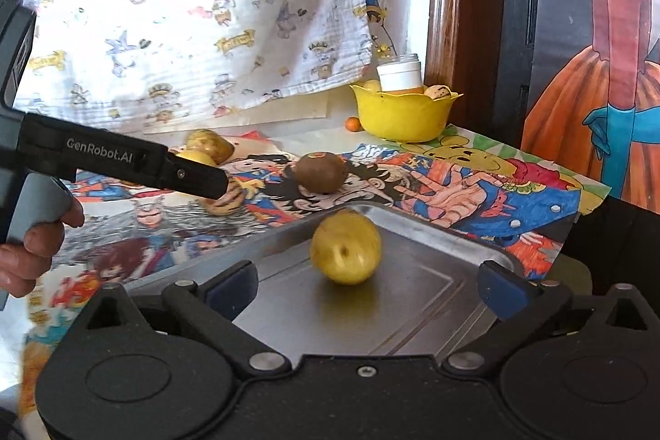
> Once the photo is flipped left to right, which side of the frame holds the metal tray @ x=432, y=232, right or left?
left
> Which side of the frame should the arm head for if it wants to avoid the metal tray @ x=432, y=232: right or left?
left
